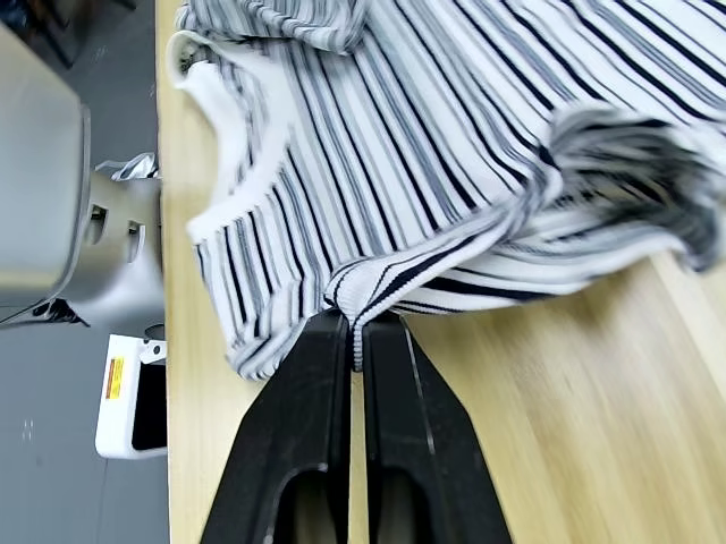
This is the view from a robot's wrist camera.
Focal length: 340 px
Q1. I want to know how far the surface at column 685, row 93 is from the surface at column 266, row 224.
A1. about 18.9 centimeters

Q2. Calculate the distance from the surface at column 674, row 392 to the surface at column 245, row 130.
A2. about 23.8 centimeters

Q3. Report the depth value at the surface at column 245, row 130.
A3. about 20.9 centimeters

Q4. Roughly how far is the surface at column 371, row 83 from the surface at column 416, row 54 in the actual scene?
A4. about 2.6 centimeters

